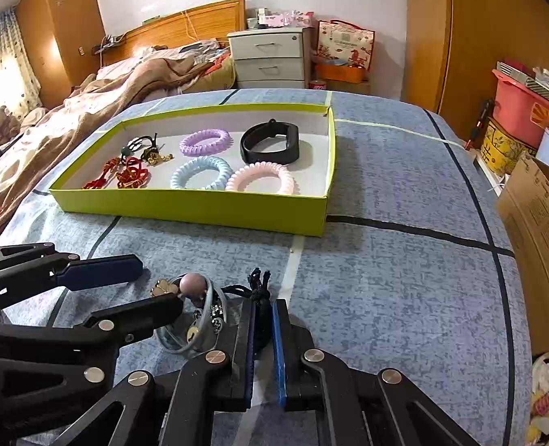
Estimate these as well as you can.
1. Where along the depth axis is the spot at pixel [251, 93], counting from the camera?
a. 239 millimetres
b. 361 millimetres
b
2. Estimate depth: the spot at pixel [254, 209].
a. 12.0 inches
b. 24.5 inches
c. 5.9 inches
c
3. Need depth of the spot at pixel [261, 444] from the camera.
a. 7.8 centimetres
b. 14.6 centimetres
a
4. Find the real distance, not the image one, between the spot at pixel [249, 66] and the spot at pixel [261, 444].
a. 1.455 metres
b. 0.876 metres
a
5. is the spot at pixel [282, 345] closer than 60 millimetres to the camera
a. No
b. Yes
a
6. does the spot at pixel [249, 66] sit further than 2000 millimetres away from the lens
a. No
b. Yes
a
